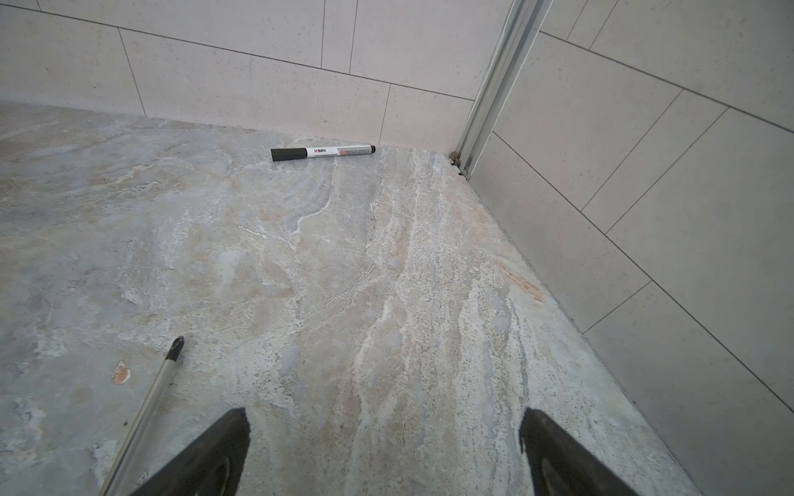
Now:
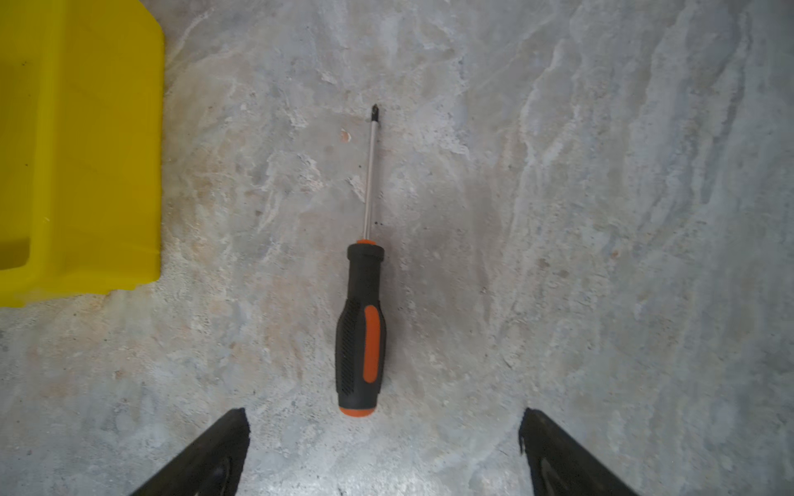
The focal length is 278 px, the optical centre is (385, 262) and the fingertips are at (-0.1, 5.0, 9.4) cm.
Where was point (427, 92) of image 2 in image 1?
[255, 327]
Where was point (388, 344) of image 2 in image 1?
out of view
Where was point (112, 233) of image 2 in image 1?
out of view
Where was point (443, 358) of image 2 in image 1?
out of view
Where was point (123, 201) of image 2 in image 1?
out of view
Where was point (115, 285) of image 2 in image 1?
out of view
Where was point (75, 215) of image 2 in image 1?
out of view
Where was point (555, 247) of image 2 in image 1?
out of view
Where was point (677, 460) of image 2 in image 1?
out of view
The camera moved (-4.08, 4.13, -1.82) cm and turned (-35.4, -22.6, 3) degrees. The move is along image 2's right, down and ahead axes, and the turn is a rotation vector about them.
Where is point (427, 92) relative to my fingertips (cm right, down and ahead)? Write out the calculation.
Match in image 1: (255, 327)
Lens distortion: small, but non-square pixels can throw off triangulation
Depth by eye ≈ 21.1 cm
Right of the camera ≈ 3.2 cm
Down from the camera ≈ -12.1 cm
From the fingertips = (right, down, depth) − fingertips = (3.2, -12.1, 21.1) − (-0.1, 5.0, 9.4) = (3.3, -17.1, 11.7) cm
Would closing now pinch that exact spot? no
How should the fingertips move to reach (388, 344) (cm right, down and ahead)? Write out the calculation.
Match in image 1: out of view, so can't triangulate
Depth by eye ≈ 18.6 cm
Right of the camera ≈ 0.2 cm
Down from the camera ≈ 5.1 cm
From the fingertips = (right, down, depth) − fingertips = (0.2, 5.1, 18.6) − (-0.1, 5.0, 9.4) = (0.3, 0.1, 9.2) cm
Would closing now pinch that exact spot? no
